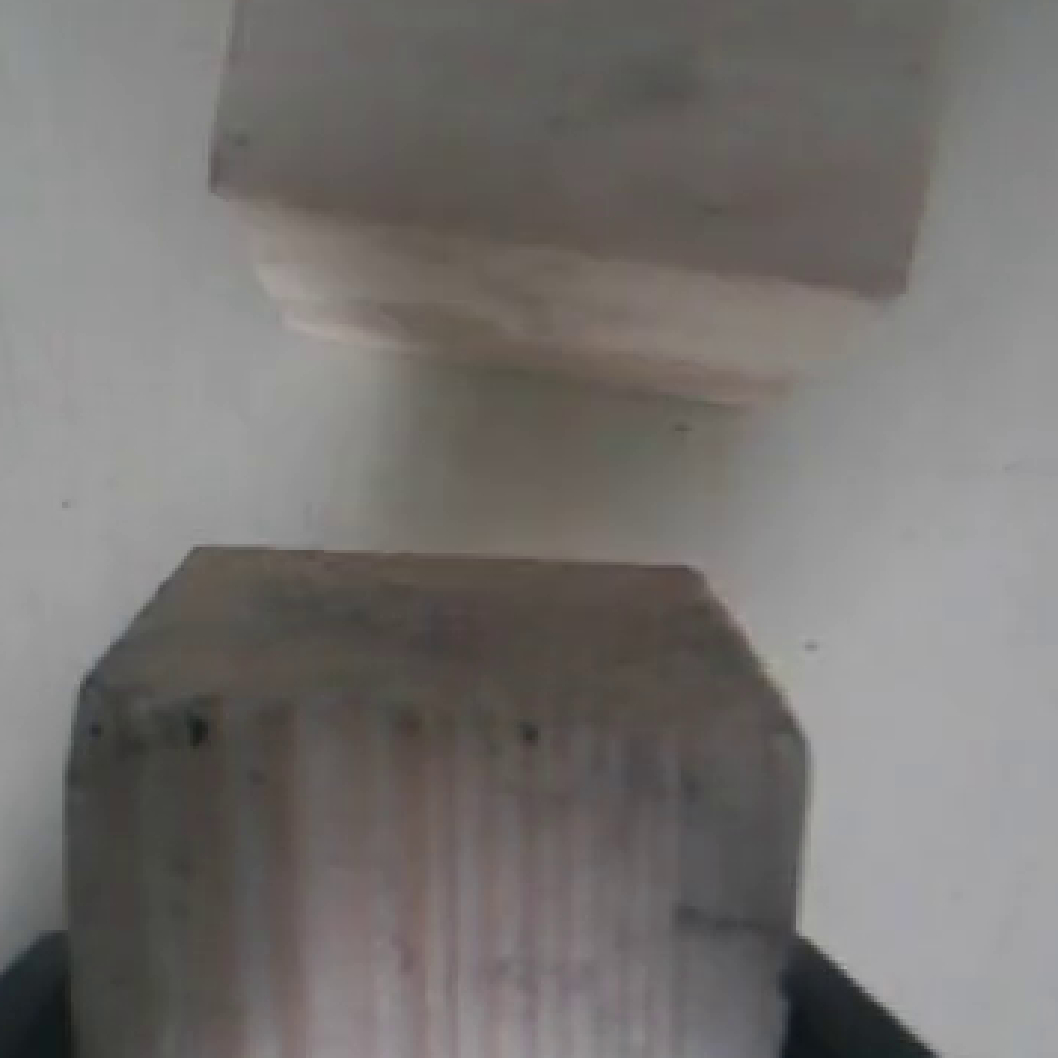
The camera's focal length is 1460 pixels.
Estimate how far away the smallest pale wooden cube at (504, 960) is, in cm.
9.2
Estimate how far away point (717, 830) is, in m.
0.090
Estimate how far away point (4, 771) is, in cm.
18.8
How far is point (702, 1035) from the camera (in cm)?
9.3
